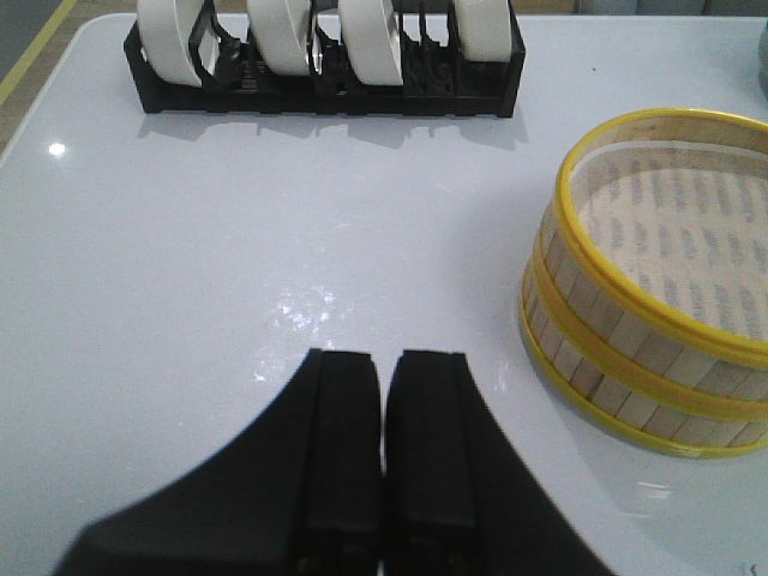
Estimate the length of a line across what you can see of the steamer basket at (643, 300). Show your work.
Physical size ~ 22.4 cm
Edges: (644, 111), (644, 443)
Apparent size = 443 - 111 = 332 px
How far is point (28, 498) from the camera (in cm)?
37.3
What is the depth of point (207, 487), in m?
0.072
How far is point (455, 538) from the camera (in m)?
0.072
